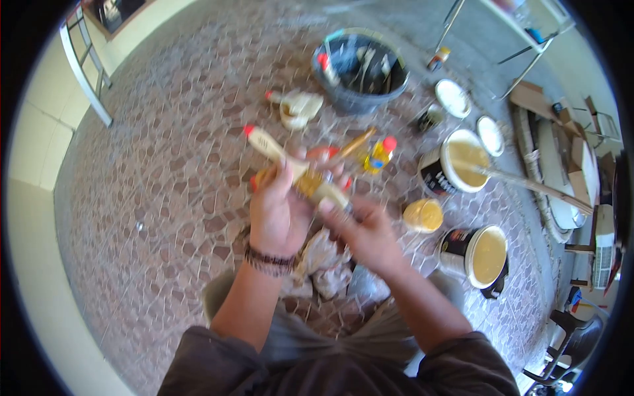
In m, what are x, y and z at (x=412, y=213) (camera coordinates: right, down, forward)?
(0.263, 0.036, 0.528)

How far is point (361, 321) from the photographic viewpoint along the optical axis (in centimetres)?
57.5

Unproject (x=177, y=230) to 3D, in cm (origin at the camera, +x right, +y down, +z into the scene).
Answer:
(-51.6, 10.9, 60.7)

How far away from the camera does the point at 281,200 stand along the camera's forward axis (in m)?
0.22

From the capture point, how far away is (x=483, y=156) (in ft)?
1.55

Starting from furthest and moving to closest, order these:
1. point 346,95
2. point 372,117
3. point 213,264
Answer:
point 372,117, point 213,264, point 346,95

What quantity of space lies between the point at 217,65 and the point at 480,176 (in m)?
1.19

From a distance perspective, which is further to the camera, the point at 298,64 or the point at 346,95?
the point at 298,64

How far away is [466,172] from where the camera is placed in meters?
0.55

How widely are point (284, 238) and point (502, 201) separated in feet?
3.08

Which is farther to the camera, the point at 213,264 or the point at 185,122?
the point at 185,122

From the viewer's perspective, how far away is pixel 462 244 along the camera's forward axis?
48.0 centimetres

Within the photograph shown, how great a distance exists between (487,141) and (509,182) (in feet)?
0.77

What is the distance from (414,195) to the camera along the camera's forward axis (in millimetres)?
609

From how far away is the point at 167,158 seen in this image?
639mm

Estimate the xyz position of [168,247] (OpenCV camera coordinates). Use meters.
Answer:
(-0.565, 0.178, 0.599)

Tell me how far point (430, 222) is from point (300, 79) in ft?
2.24

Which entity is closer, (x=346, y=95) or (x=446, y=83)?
(x=346, y=95)

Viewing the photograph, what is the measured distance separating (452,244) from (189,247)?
883mm

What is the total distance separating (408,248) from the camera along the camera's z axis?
1.994ft

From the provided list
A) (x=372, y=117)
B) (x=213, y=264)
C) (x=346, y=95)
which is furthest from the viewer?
(x=372, y=117)

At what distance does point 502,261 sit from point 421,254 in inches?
11.89

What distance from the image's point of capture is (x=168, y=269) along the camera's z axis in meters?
0.59
